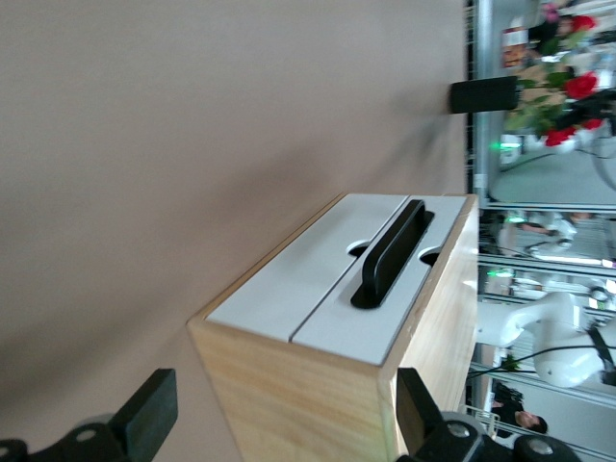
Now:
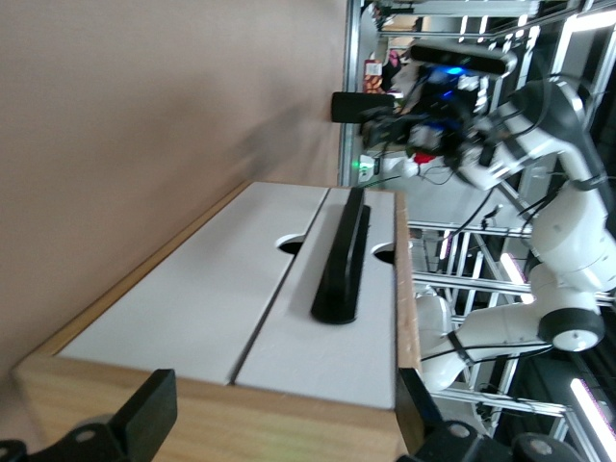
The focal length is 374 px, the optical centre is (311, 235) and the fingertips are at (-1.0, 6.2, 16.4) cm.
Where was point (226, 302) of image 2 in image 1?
[300, 291]
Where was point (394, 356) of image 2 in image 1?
[396, 333]
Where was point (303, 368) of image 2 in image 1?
[333, 335]
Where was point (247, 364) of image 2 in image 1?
[301, 331]
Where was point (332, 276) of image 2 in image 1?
[365, 275]
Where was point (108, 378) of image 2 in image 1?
[227, 333]
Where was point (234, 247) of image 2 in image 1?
[316, 252]
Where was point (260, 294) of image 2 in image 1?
[323, 286]
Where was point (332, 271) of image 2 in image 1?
[365, 271]
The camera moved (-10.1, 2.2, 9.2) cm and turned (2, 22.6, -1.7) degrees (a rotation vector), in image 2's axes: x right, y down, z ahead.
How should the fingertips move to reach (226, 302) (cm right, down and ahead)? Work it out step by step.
Same point in image 1: (300, 291)
Lens distortion: small
Without the rotation = (300, 291) rotated by (-2, -22.6, 1.7) degrees = (140, 308)
Shift in x = 140 - 226 = -86 px
Pixels from centre = 140 - 311 = -171 px
Depth = (focal length * move right - pixels from centre * move ahead) / shift = (374 * (-10.1) - (-171) * 9.2) / (-86) = (-3777.4 - (-1573.2)) / (-86) = -2204.2 / (-86) = 25.6 cm
Right of the camera = (x - centre x) * depth / focal length = (226 - 311) * 25.6 / 374 = -5.8 cm
Down from the camera = (y - centre y) * depth / focal length = (302 - 235) * 25.6 / 374 = 4.6 cm
From the fingertips = (right, down, depth) - fingertips = (-5.8, 4.6, 25.6) - (-1.0, 6.2, 16.4) = (-4.8, -1.6, 9.2) cm
Between the fingers? no
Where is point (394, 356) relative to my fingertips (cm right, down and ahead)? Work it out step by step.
Same point in image 1: (396, 333)
Lens distortion: small
Without the rotation = (396, 333) rotated by (-2, -22.6, 1.7) degrees = (243, 347)
Shift in x = 243 - 394 = -151 px
Pixels from centre = 243 - 311 = -68 px
Depth = (focal length * move right - pixels from centre * move ahead) / shift = (374 * (-10.1) - (-68) * 9.2) / (-151) = (-3777.4 - (-625.6)) / (-151) = -3151.8 / (-151) = 20.9 cm
Right of the camera = (x - centre x) * depth / focal length = (394 - 311) * 20.9 / 374 = 4.6 cm
Down from the camera = (y - centre y) * depth / focal length = (356 - 235) * 20.9 / 374 = 6.8 cm
From the fingertips = (right, down, depth) - fingertips = (4.6, 6.8, 20.9) - (-1.0, 6.2, 16.4) = (5.6, 0.6, 4.5) cm
Between the fingers? no
